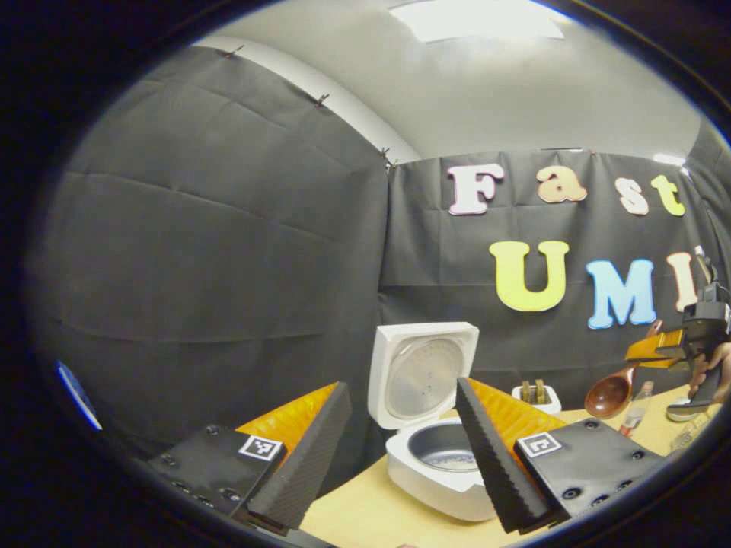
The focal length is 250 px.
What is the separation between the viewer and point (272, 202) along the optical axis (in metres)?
0.77

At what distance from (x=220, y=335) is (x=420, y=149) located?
130.84 inches

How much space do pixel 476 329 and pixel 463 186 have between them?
37.95 inches

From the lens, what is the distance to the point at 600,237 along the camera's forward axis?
0.67 meters

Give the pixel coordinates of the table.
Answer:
(386, 510)

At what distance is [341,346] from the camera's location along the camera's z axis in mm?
993

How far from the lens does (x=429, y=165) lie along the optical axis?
1301 millimetres

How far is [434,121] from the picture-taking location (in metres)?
2.26

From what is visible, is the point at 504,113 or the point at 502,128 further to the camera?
the point at 502,128

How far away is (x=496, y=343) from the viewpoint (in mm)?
859

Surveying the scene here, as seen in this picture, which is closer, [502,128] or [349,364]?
[349,364]

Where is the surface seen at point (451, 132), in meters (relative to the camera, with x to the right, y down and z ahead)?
(0.976, -1.986, 2.374)

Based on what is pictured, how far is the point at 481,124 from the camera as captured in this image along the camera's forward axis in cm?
203.8

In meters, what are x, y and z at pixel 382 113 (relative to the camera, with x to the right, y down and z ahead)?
(0.112, -2.169, 2.311)

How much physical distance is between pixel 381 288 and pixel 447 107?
241.5 cm

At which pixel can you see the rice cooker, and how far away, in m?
(435, 449), 0.407 m

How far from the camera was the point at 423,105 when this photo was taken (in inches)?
80.10

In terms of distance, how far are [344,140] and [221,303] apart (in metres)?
1.04

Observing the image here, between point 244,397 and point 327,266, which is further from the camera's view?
point 327,266
